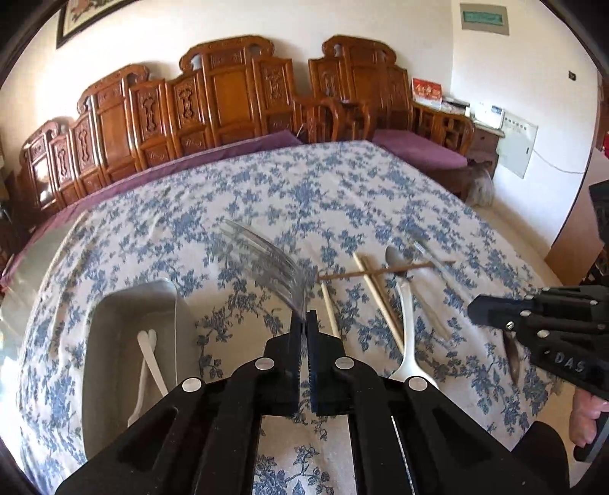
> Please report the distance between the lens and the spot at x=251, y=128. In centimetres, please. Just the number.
111.4
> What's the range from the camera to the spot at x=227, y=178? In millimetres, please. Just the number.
519
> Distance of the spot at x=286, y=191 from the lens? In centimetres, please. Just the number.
45.0
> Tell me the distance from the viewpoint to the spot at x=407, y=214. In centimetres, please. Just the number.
38.6
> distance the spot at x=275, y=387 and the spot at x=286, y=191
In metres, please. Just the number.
0.418
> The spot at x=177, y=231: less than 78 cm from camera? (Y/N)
Y.
